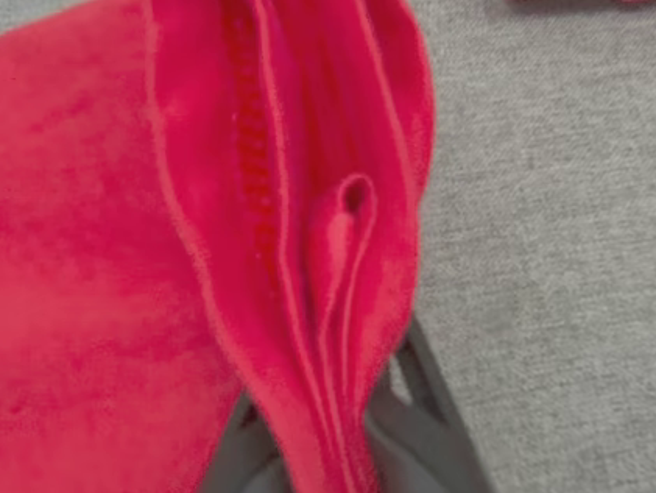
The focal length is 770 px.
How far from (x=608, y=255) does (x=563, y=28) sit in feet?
0.188

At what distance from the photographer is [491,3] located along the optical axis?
181 mm

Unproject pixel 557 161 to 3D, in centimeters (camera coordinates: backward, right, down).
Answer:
(-16.3, 4.8, -1.8)

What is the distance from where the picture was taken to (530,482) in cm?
13.7

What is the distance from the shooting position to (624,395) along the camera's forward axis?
14.2cm

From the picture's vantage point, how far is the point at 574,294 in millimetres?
150

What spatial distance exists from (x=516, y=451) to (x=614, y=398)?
0.021 metres

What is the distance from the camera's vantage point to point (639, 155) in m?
0.163

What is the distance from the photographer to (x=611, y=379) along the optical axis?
143 mm

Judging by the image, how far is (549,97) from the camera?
6.69 inches

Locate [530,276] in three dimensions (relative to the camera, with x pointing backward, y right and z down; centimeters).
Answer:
(-15.2, 4.0, 0.6)

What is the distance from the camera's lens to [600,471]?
0.450 ft
